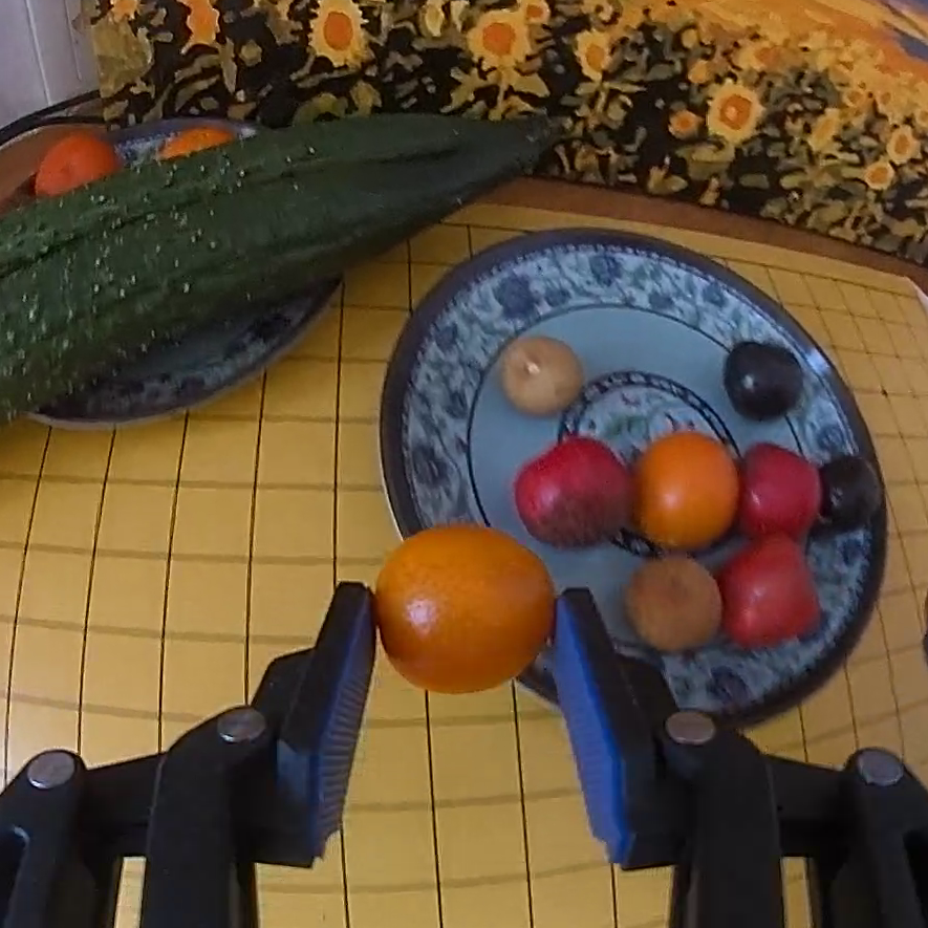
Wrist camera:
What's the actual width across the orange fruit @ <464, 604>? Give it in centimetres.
3.3 cm

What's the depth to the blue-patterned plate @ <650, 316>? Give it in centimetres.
22.9 cm

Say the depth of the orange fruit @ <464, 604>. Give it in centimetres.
10.9 cm

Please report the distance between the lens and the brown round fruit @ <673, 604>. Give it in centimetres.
15.5 cm

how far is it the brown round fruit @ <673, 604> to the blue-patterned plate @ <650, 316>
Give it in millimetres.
116 mm

